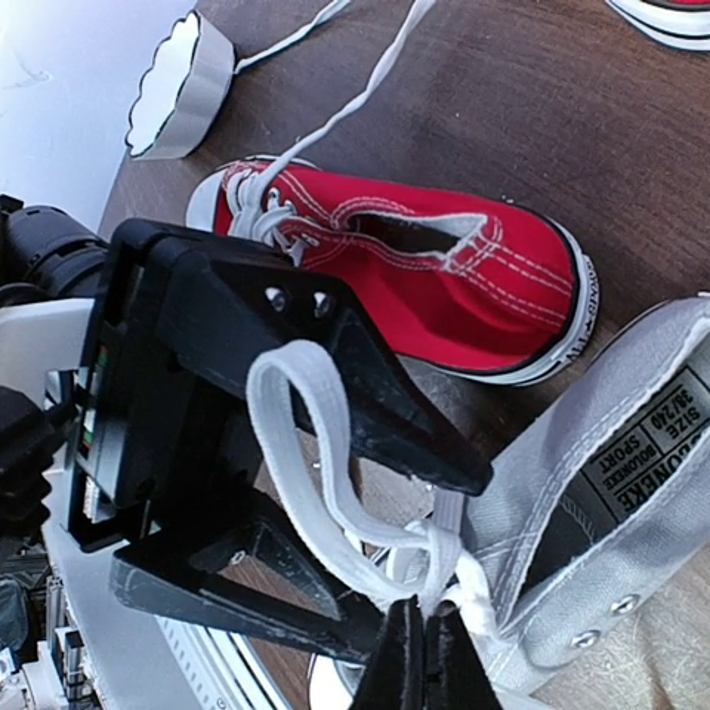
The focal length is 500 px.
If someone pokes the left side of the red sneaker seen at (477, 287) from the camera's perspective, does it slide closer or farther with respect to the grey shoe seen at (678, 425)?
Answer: Closer
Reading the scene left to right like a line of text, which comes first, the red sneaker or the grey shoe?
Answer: The red sneaker
